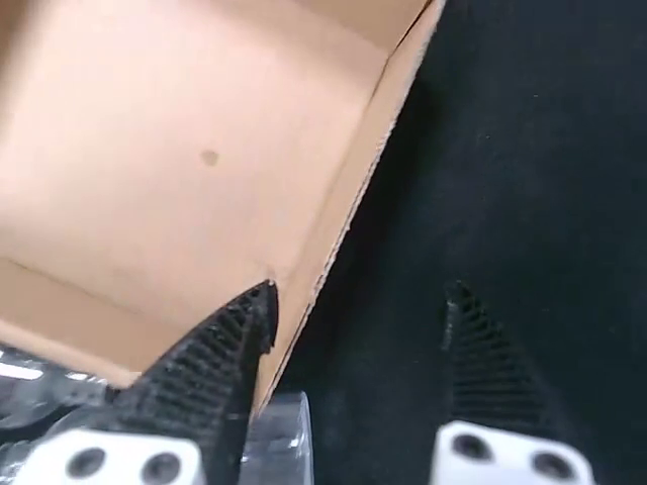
Query: Please compute the straight-line distance between pixel (x=524, y=24) and pixel (x=297, y=396). Measure in meters. Number only.
Result: 0.178
Query: What's the camera's distance to pixel (x=524, y=24) in meters? Number only.
Result: 0.191
Query: I want to know how far pixel (x=622, y=50) is from pixel (x=101, y=126). Measure in meters. Number only.
Result: 0.217
